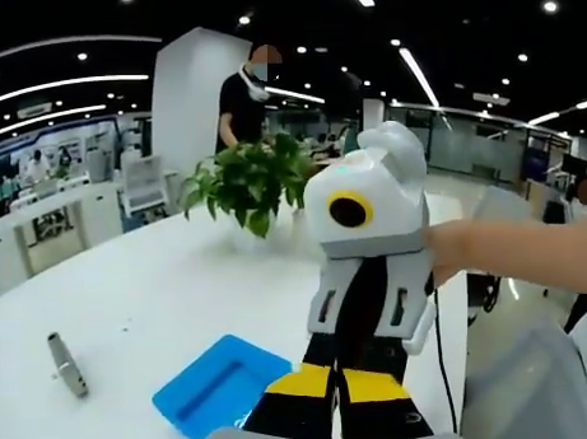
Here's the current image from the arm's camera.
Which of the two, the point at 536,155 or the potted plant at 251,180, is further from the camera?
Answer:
The point at 536,155.
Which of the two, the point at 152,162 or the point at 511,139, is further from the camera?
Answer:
The point at 511,139.
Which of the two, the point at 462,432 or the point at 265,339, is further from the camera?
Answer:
The point at 265,339.
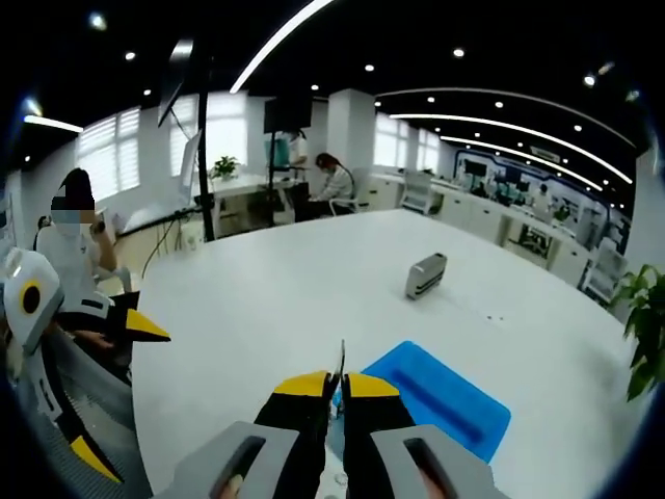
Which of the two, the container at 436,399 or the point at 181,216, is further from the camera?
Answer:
The point at 181,216.
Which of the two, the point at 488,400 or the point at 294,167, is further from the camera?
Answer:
The point at 294,167.
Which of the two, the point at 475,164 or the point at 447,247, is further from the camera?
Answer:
The point at 475,164.
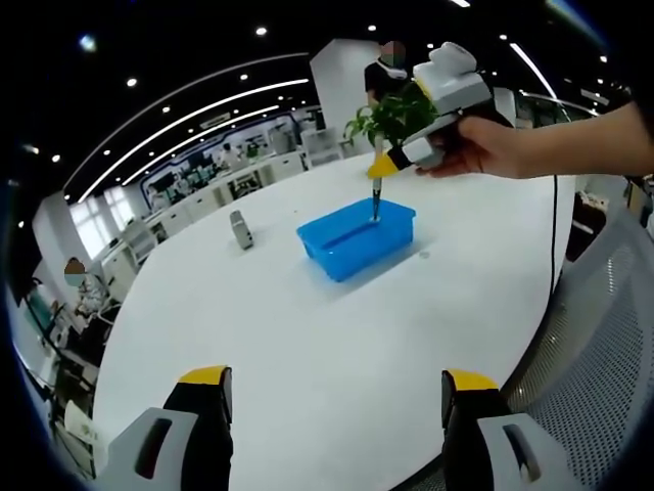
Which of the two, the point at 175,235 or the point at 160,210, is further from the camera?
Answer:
The point at 160,210.
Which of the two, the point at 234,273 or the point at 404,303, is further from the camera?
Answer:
The point at 234,273.
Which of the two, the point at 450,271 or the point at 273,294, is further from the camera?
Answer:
The point at 273,294.
